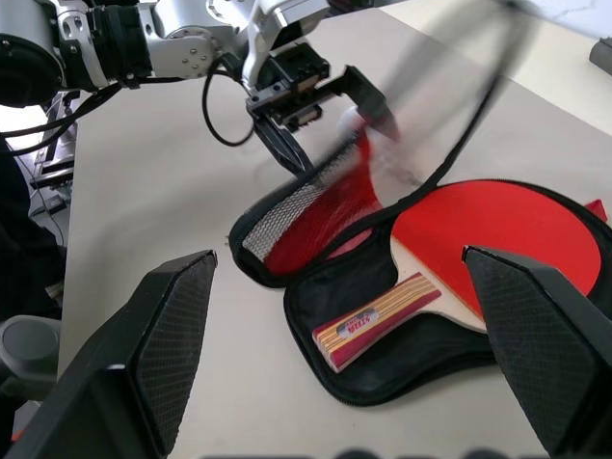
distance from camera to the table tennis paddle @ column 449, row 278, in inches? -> Around 11.6 inches.
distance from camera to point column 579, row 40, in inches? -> Around 22.4 inches.
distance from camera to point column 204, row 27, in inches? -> Around 11.9 inches.
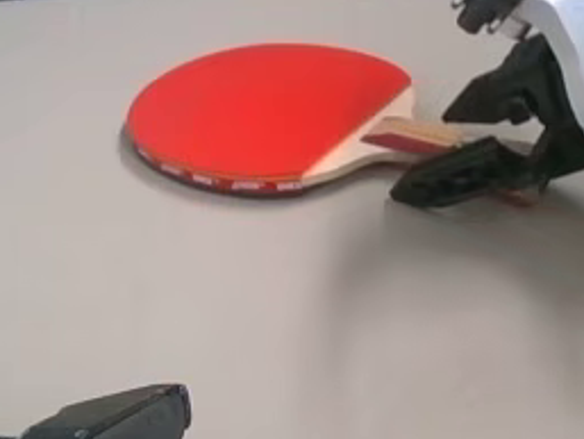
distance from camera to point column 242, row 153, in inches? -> Around 19.0 inches.
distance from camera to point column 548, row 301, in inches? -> Around 14.6 inches.
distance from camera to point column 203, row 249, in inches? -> Around 16.9 inches.
